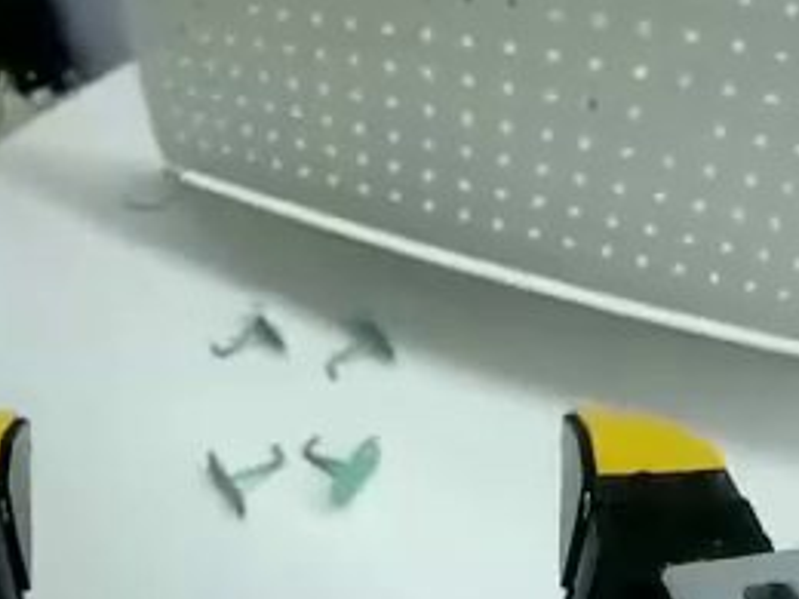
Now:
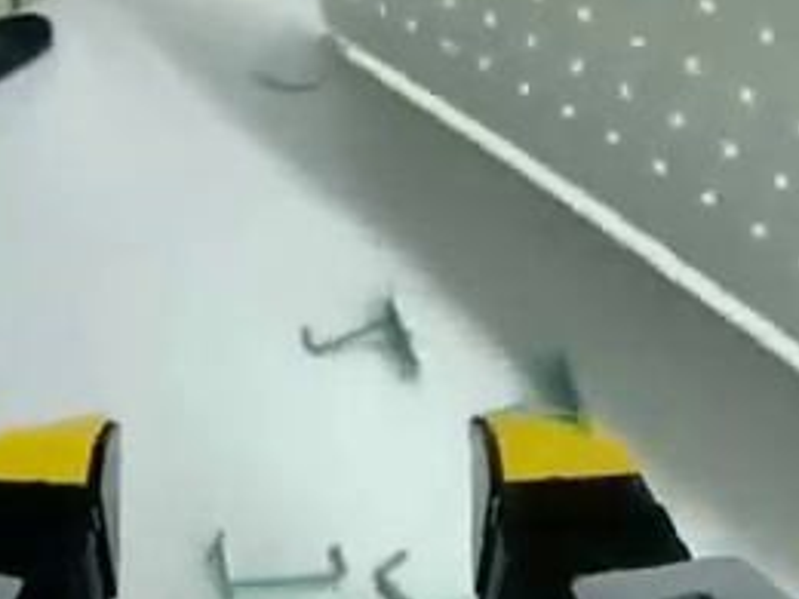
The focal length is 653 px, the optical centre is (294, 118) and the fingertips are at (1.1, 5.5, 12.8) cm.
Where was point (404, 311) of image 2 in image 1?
[270, 319]
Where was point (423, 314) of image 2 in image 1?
[282, 318]
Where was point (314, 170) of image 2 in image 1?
[183, 254]
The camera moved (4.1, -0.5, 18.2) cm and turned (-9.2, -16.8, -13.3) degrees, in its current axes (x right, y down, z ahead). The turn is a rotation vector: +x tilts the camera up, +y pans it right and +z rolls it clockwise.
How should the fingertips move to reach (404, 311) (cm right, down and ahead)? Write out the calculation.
In image 1: (270, 319)
Lens distortion: small
Corrected for the turn = (270, 319) rotated by (9.2, 16.8, 13.3) degrees = (427, 224)
Shift in y = 224 - 311 = -87 px
Pixels from centre = 224 - 118 = 106 px
Depth = (focal length * move down - pixels from centre * move ahead) / shift = (653 * (-0.5) - 106 * 18.2) / (-87) = (-326.5 - 1929.2) / (-87) = -2255.7 / (-87) = 25.9 cm
Right of the camera: about 4.6 cm
Down from the camera: about 8.0 cm
Offset = (right, down, depth) - fingertips = (4.6, 8.0, 25.9) - (1.1, 5.5, 12.8) = (3.5, 2.5, 13.1) cm
Between the fingers? no
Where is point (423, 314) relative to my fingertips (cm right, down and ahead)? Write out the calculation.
In image 1: (282, 318)
Lens distortion: small
Corrected for the turn = (282, 318) rotated by (9.2, 16.8, 13.3) degrees = (439, 226)
Shift in y = 226 - 314 = -88 px
Pixels from centre = 226 - 118 = 108 px
Depth = (focal length * move down - pixels from centre * move ahead) / shift = (653 * (-0.5) - 108 * 18.2) / (-88) = (-326.5 - 1965.6) / (-88) = -2292.1 / (-88) = 26.0 cm
Right of the camera: about 5.4 cm
Down from the camera: about 8.2 cm
Offset = (right, down, depth) - fingertips = (5.4, 8.2, 26.0) - (1.1, 5.5, 12.8) = (4.3, 2.7, 13.2) cm
Between the fingers? no
